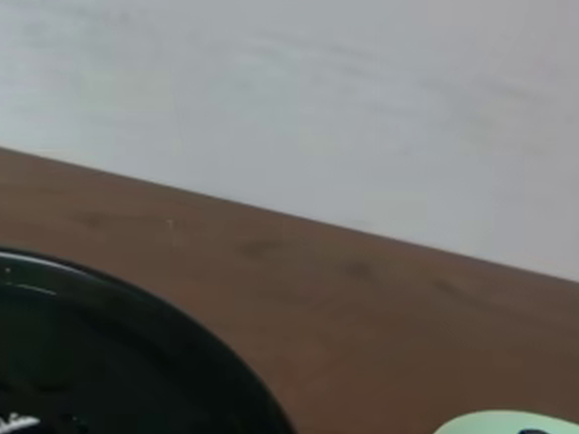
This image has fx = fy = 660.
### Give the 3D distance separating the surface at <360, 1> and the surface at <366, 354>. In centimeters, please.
roughly 29.1 cm

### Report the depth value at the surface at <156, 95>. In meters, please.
The depth is 0.592 m.

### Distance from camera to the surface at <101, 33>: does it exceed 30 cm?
yes

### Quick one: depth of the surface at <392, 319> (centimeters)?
Approximately 51.7 cm.

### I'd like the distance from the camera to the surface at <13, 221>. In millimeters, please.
Depth: 483 mm.

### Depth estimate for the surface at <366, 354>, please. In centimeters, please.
Somewhere near 46.1 cm.

